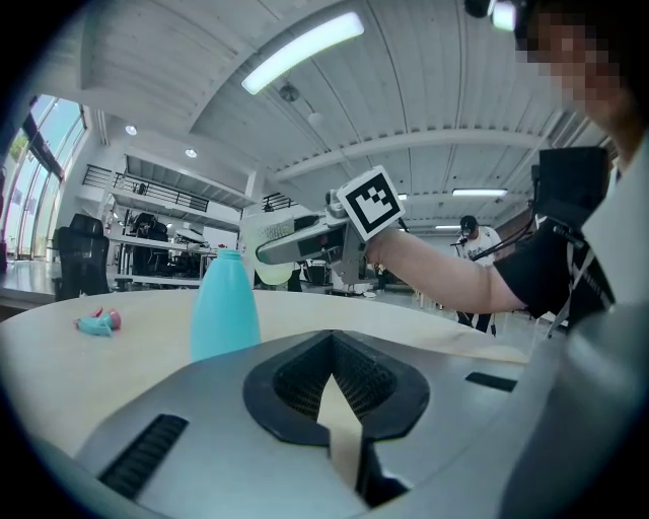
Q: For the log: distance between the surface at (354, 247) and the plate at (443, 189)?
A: I can't spot any plate.
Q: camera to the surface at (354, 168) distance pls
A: Approximately 265 cm.
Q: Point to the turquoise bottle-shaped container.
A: (223, 303)
